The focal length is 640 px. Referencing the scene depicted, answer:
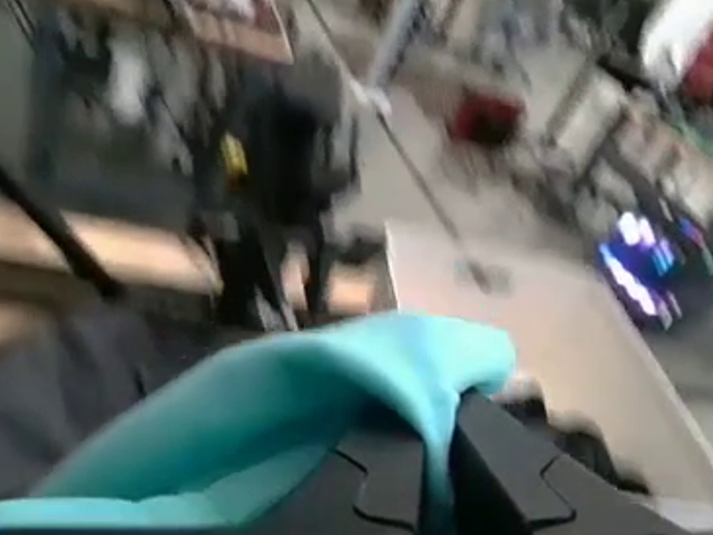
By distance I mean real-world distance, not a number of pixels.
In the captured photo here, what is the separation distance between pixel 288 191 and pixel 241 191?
51 mm

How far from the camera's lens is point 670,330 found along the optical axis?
349.9 centimetres

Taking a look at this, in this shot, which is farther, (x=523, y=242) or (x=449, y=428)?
(x=523, y=242)

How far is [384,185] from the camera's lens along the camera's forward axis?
3560 mm

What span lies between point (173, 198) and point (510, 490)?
7.644 feet

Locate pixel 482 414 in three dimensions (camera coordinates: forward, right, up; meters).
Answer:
(0.082, 0.017, -0.019)

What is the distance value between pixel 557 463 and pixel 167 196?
233.7 centimetres

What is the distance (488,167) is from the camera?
14.260 ft

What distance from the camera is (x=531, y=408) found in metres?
0.62

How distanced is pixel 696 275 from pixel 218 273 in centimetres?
314.8

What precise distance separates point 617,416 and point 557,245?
3188 millimetres

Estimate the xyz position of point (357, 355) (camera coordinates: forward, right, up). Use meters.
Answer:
(0.088, 0.000, -0.012)

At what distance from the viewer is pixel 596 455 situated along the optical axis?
2.046 ft

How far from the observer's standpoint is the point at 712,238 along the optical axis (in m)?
3.27

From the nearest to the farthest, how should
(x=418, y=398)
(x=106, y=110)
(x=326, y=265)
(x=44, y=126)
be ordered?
(x=418, y=398)
(x=326, y=265)
(x=44, y=126)
(x=106, y=110)

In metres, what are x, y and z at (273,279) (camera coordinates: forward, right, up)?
(0.580, -0.076, -0.011)

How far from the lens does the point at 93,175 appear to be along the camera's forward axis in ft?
7.28

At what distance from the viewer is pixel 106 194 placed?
214.9 cm

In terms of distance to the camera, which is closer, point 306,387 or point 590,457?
point 306,387

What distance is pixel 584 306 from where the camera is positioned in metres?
0.82

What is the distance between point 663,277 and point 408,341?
366.2 centimetres

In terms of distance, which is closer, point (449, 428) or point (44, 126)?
point (449, 428)

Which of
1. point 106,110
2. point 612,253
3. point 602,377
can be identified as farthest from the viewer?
point 612,253
